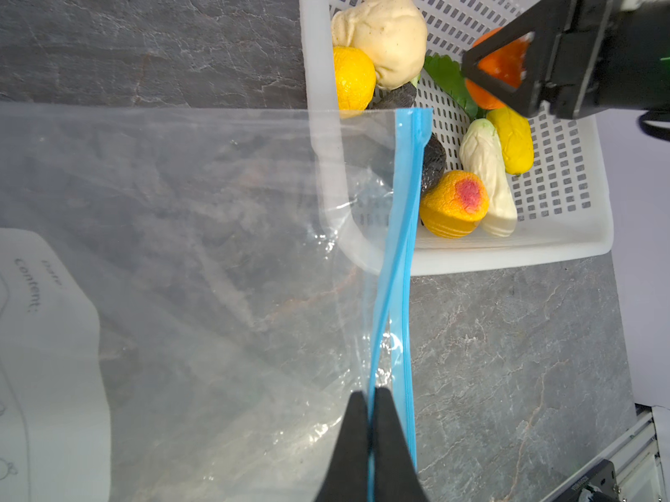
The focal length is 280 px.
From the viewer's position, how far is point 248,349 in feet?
0.71

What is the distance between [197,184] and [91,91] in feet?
0.26

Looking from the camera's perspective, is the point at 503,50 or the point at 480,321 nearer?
the point at 503,50

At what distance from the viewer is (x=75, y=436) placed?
6.95 inches

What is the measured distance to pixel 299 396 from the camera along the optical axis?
0.748 feet

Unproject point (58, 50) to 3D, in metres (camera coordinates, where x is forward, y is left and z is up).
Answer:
(0.194, 0.171, 0.117)

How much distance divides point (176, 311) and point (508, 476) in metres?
0.39

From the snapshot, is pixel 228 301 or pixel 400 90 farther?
pixel 400 90

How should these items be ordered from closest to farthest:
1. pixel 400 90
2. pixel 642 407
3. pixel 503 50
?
pixel 503 50
pixel 400 90
pixel 642 407

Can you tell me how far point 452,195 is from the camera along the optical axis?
248 mm

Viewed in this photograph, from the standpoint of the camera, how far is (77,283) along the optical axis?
0.19 m

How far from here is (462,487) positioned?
28.3 centimetres

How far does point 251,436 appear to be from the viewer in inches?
8.30

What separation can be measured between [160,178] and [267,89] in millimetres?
111

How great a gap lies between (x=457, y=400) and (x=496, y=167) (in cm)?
24.0

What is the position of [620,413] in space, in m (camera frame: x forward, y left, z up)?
(0.451, -0.504, -0.268)

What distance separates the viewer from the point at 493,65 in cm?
21.6

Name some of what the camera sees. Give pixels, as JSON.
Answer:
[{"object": "blue zipper", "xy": [401, 243]}]
